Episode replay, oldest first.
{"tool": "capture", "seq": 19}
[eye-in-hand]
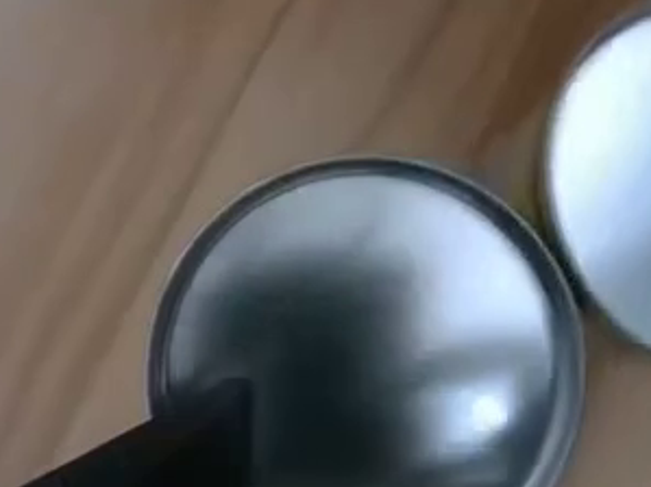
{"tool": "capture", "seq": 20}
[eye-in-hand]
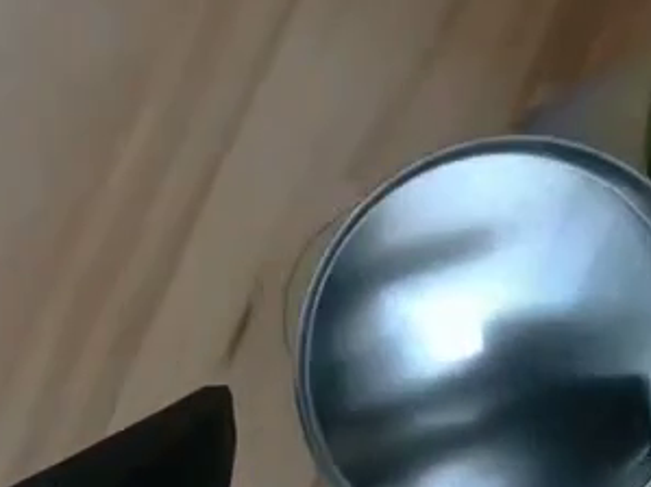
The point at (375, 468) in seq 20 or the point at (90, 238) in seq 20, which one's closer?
The point at (375, 468) in seq 20.
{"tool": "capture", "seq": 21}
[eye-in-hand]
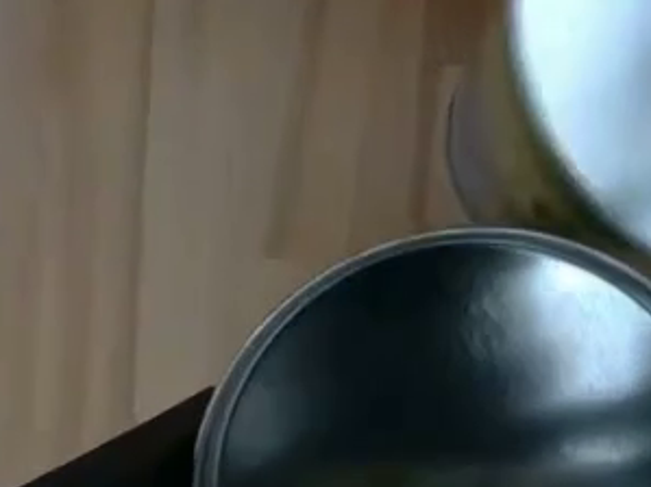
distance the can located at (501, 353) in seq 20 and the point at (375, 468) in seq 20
About 0.026m.
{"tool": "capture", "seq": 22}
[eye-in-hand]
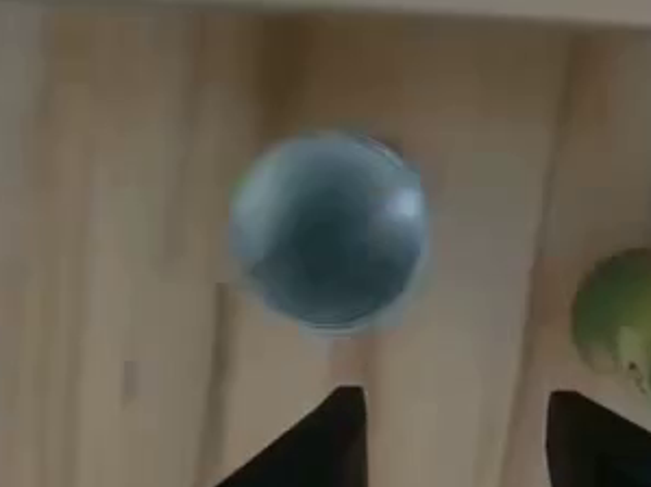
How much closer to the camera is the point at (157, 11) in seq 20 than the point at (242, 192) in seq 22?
0.037m.
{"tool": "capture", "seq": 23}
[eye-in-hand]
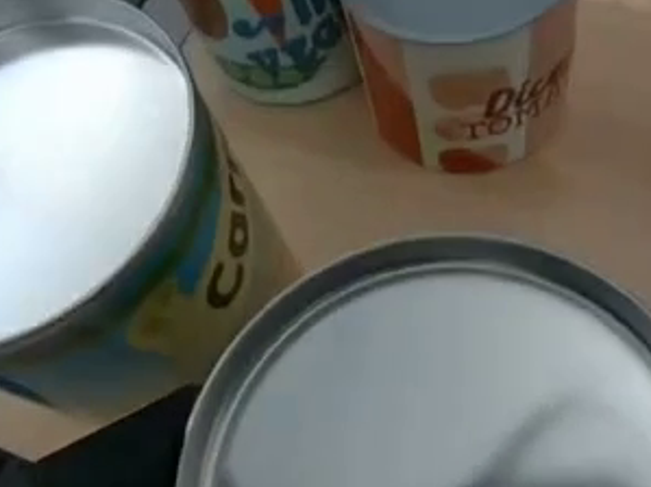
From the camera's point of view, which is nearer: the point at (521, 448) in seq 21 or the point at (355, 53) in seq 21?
The point at (521, 448) in seq 21.
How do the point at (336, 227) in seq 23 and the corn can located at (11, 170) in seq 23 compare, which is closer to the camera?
The corn can located at (11, 170) in seq 23.
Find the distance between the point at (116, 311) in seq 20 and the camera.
About 0.194m.
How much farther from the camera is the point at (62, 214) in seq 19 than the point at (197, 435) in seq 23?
0.120m.
